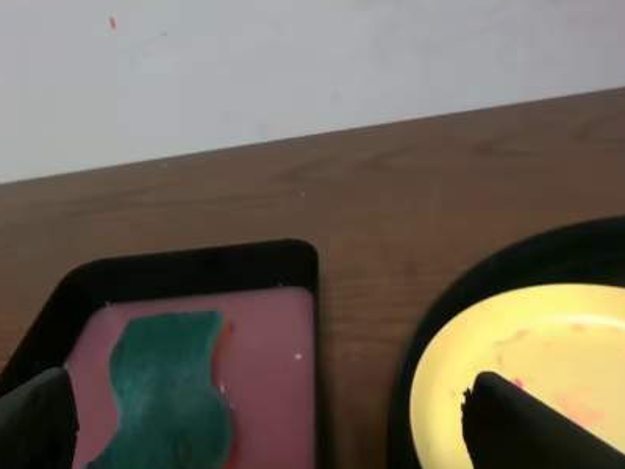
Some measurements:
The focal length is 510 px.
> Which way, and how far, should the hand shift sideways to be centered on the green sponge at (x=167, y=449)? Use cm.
left: 4.9
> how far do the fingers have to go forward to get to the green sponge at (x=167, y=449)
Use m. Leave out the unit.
0.099
